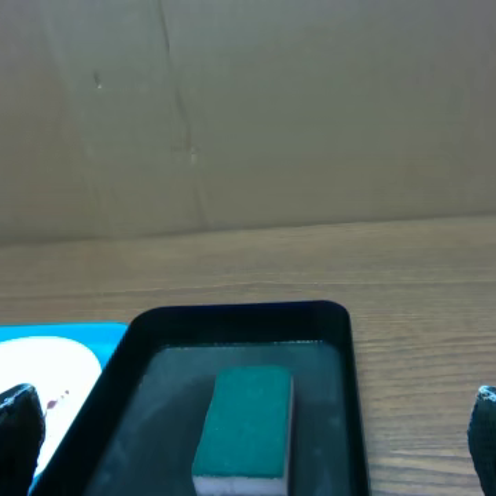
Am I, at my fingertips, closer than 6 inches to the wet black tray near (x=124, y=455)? No.
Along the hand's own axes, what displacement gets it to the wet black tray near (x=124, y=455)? In gripper coordinates, the offset from the fingertips to the wet black tray near (x=124, y=455) is 3.6 inches to the left, 7.6 inches down and 5.9 inches forward.
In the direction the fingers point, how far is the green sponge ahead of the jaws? About 4.4 inches.
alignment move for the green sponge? 0.3 inches to the left and 6.0 inches down to line up with the green sponge.
